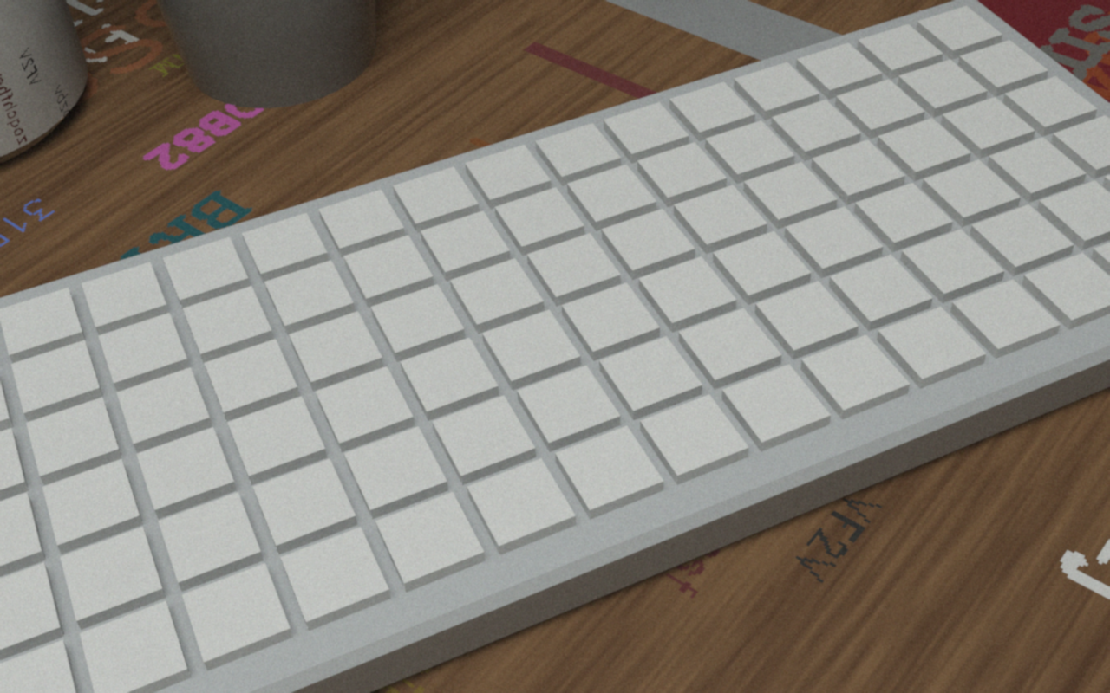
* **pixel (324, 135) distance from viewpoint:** 38.4 cm
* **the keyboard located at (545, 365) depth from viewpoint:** 29.6 cm
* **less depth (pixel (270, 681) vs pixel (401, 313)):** Pixel (270, 681)
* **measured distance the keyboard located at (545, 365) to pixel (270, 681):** 8.8 cm
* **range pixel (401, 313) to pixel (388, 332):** 0.6 cm
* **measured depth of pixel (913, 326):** 29.9 cm
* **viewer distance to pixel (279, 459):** 28.1 cm
